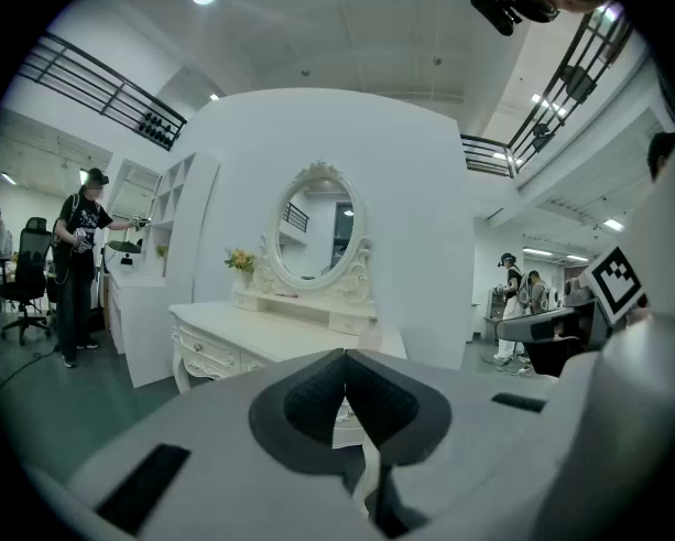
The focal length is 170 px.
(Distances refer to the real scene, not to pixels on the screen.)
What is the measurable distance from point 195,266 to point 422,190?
168.2cm

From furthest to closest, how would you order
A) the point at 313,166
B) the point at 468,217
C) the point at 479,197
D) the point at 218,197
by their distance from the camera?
the point at 479,197 → the point at 218,197 → the point at 313,166 → the point at 468,217

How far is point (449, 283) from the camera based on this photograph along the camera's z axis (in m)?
0.670

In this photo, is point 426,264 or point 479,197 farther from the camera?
point 479,197

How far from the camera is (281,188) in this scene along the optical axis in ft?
3.118

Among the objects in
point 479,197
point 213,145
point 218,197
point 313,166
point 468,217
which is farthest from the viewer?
point 479,197

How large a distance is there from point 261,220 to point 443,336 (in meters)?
1.181

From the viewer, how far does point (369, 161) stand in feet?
2.674

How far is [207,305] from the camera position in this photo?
692 millimetres

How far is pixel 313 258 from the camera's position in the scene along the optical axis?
85.6 centimetres

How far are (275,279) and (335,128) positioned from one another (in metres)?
1.033

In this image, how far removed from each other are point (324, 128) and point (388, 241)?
902mm

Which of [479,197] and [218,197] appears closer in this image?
[218,197]

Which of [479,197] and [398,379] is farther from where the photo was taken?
[479,197]

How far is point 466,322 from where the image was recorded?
63.3 centimetres

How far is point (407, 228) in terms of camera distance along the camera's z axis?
73.9 centimetres

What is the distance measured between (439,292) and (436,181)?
56.0 centimetres

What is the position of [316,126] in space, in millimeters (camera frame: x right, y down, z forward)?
(-148, -1006, 938)

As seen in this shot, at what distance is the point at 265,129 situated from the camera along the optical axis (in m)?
1.072

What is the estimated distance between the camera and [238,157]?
111.6 centimetres

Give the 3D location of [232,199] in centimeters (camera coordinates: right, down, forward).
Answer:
(-78.0, -52.6, 106.8)

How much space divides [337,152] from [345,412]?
117.9 cm

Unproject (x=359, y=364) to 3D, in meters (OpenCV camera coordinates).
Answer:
(0.013, 0.054, 0.088)
